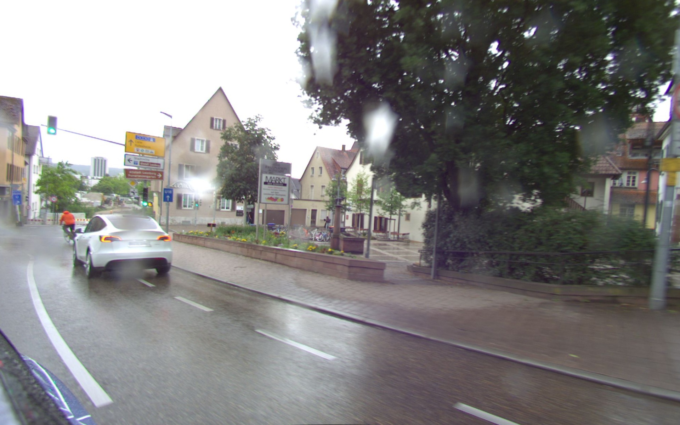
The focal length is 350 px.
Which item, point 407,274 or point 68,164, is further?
point 68,164

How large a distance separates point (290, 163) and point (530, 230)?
10.0 meters

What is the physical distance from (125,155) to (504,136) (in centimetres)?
2020

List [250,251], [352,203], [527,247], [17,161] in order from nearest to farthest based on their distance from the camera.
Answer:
[527,247], [250,251], [352,203], [17,161]

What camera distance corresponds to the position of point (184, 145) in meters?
39.3

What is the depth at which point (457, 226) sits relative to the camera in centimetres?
1143

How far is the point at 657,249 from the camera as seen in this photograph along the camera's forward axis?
18.6 feet

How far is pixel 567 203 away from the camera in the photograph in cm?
752

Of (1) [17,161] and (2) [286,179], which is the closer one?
(2) [286,179]

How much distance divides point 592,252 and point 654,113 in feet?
11.4

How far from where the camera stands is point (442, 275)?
34.0 feet

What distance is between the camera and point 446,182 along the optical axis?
10135 millimetres

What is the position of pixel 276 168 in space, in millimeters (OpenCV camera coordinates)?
(-2496, -1775, 15031)

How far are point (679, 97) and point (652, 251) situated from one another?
238 cm

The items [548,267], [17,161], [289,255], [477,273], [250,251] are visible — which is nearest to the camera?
[548,267]

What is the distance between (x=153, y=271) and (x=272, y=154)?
43.4 feet

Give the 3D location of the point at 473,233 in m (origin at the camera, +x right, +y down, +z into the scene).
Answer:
(3.72, 0.59, 9.46)

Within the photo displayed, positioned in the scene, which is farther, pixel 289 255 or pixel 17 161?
pixel 17 161

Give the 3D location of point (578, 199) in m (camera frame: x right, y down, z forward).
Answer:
(5.67, -0.27, 8.23)

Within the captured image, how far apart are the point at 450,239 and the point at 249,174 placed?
40.5ft

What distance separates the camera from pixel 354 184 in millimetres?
30732

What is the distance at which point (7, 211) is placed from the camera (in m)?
34.2

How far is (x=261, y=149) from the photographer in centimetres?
2077
